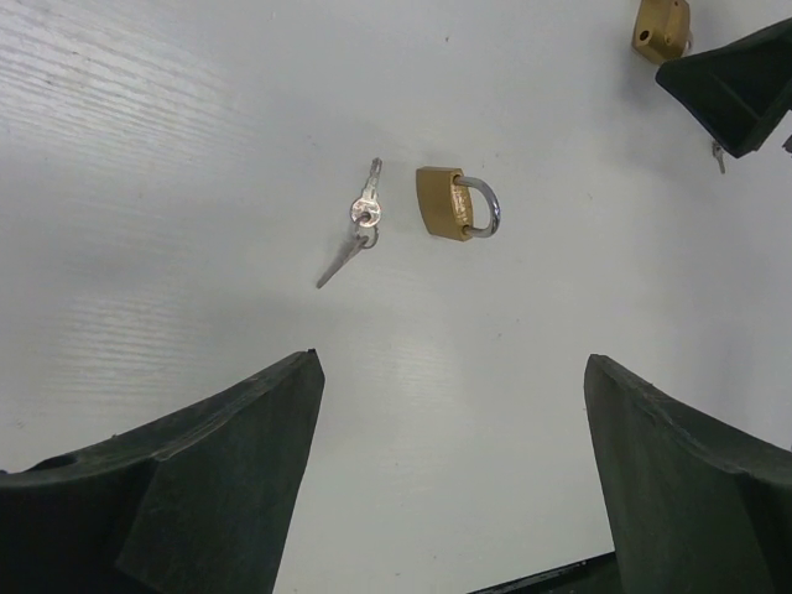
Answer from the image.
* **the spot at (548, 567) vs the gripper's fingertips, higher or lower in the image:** Lower.
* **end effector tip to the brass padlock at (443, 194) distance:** 139mm.
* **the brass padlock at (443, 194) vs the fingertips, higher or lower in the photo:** Higher.
